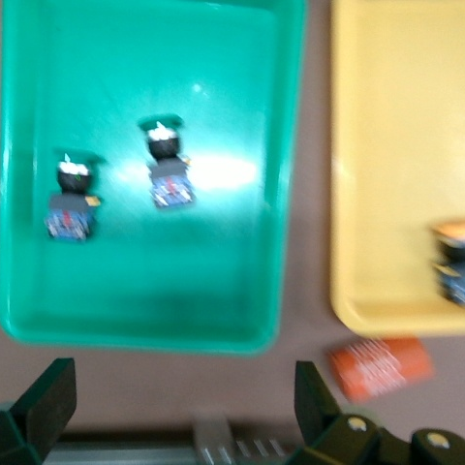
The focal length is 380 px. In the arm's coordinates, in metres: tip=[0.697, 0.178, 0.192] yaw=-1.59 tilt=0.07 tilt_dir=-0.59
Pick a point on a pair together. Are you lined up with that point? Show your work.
Pair together: at (464, 263)
Going straight down, the gripper lands at: (193, 284)
Error right in the image ≈ 0.258 m
Error up in the image ≈ 0.017 m
Image right, in the arm's axes = (cos(yaw), sin(yaw)) = (cos(-1.59), sin(-1.59)) = (-0.019, -1.000)
Image up, in the arm's axes = (-sin(yaw), cos(yaw)) = (1.000, -0.019)
Move = error right × image right + error up × image up = 0.258 × (-0.019, -1.000) + 0.017 × (1.000, -0.019) = (0.012, -0.258) m
New position = tip + move = (0.697, 0.178) + (0.012, -0.258) = (0.709, -0.080) m
Distance to move = √(0.012² + (-0.258)²) = 0.258 m
Lined up (within 0.02 m)? 0.258 ≥ 0.02, so no
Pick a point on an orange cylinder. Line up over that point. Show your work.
Orange cylinder: at (380, 367)
Going straight down, the gripper lands at: (193, 284)
Error right in the image ≈ 0.172 m
Error up in the image ≈ -0.077 m
Image right, in the arm's axes = (cos(yaw), sin(yaw)) = (cos(-1.59), sin(-1.59)) = (-0.019, -1.000)
Image up, in the arm's axes = (-sin(yaw), cos(yaw)) = (1.000, -0.019)
Move = error right × image right + error up × image up = 0.172 × (-0.019, -1.000) + (-0.077) × (1.000, -0.019) = (-0.080, -0.171) m
New position = tip + move = (0.697, 0.178) + (-0.080, -0.171) = (0.617, 0.007) m
Distance to move = √((-0.080)² + (-0.171)²) = 0.189 m
Already lined up (within 0.02 m)? 0.189 ≥ 0.02, so no
